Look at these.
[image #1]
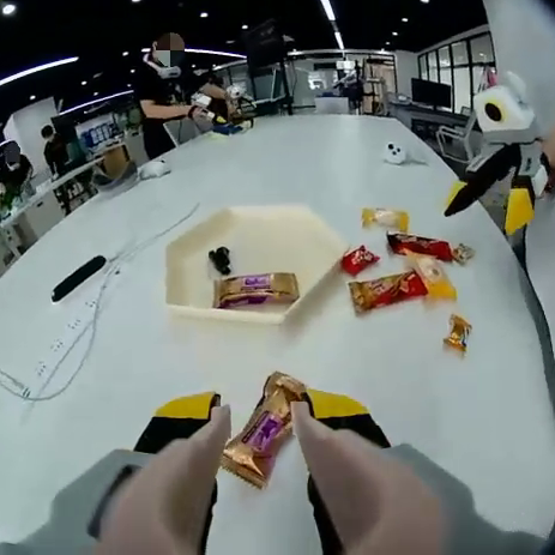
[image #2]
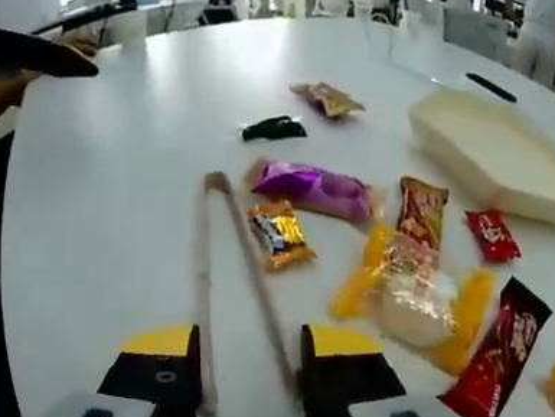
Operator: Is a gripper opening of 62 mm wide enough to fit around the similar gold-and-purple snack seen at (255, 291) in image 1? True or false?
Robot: true
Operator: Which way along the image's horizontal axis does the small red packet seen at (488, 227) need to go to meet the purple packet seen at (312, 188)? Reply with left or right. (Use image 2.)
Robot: left
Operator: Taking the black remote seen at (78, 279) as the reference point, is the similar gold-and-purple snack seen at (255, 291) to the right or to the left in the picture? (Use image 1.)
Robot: right
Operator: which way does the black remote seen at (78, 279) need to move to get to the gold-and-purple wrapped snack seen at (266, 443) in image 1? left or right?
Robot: right
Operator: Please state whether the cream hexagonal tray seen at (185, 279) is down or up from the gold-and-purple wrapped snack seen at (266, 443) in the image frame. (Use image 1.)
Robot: up
